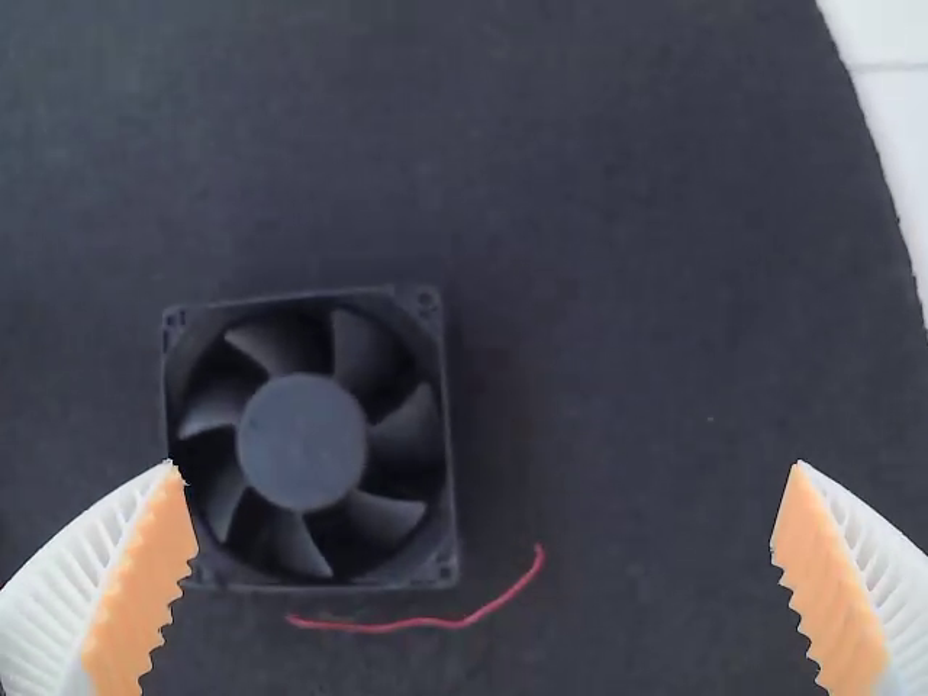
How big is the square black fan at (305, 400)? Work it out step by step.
Actual span ~ 9.1 cm
Opposite edges: (298, 294), (318, 590)
Apparent span = sqrt((318 - 298)**2 + (590 - 294)**2) = 297 px
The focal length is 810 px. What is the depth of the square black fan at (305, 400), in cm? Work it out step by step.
Depth = focal length * actual span / apparent span = 810 * 9.1 / 297 = 24.8 cm
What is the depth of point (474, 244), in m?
0.271
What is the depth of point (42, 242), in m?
0.278
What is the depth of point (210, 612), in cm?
26.2
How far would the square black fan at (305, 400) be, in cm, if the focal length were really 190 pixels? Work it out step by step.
Depth = focal length * actual span / apparent span = 190 * 9.1 / 297 = 5.8 cm
